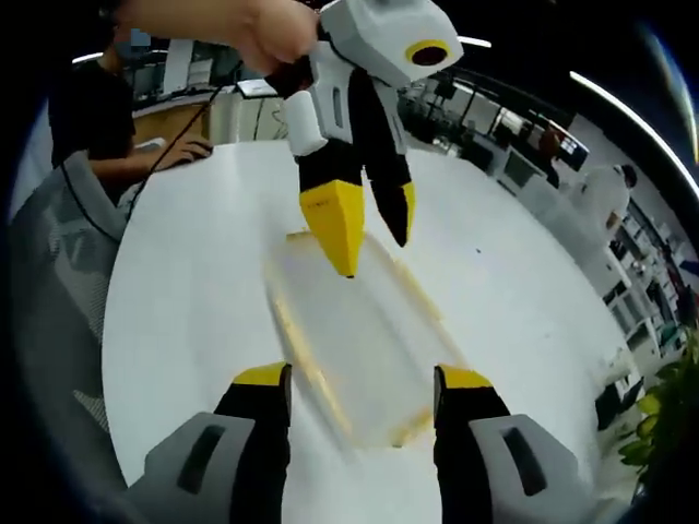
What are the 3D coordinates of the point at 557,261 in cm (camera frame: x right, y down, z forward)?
(60.4, -1.4, 51.4)

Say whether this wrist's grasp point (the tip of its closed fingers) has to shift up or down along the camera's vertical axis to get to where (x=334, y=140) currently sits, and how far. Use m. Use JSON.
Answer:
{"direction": "up", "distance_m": 0.113}

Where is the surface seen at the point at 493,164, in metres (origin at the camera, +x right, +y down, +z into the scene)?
(2.386, -1.814, 3.339)

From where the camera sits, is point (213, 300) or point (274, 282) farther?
point (274, 282)

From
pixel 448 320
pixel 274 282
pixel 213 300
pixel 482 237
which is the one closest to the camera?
pixel 213 300

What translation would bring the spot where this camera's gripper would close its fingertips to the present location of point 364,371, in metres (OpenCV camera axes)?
(-0.006, 0.043, 0.073)

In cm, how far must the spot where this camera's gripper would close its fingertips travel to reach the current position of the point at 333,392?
8.4

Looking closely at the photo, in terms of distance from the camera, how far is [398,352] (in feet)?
0.73

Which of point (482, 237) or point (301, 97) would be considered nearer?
point (301, 97)

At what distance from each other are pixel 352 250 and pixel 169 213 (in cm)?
33.7

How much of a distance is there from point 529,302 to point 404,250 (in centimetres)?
25.8

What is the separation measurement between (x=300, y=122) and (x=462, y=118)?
5340mm

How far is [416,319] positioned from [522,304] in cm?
23.0

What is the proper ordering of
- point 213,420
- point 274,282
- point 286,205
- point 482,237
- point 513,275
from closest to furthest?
point 213,420
point 274,282
point 286,205
point 513,275
point 482,237

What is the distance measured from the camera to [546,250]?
20.85 inches

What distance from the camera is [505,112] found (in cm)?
332.7

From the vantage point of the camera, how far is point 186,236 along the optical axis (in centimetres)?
24.8

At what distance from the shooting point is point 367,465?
0.458 feet

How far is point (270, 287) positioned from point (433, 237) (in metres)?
0.27

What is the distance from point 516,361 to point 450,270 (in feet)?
0.56

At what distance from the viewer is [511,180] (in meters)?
1.66

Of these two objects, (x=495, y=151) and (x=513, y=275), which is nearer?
(x=513, y=275)

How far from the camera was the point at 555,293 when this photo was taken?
389 millimetres

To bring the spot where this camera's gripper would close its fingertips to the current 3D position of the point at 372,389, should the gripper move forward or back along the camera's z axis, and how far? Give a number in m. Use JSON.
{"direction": "forward", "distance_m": 0.063}

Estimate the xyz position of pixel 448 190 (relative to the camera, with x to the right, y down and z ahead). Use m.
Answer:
(0.237, -0.201, 0.561)

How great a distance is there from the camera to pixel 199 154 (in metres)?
0.38

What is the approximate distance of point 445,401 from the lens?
7.1cm
